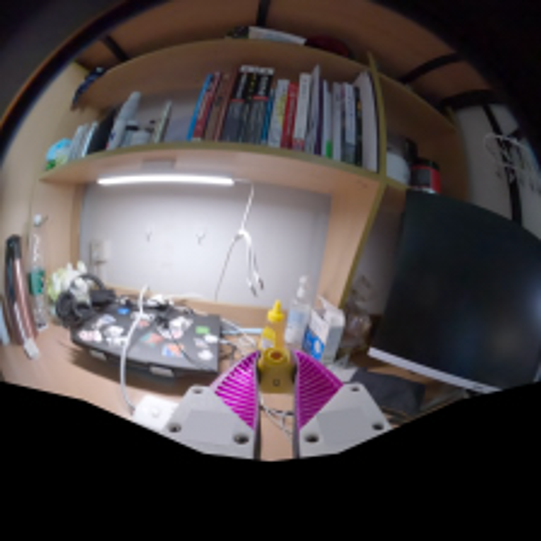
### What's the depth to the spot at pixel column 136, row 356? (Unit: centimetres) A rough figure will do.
31

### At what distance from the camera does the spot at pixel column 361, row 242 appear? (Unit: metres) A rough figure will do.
0.43

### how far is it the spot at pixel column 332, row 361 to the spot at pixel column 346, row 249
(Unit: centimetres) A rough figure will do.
28

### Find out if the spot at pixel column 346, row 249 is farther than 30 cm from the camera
yes

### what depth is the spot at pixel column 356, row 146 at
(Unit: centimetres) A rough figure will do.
37

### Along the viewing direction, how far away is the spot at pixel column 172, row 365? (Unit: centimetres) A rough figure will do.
32

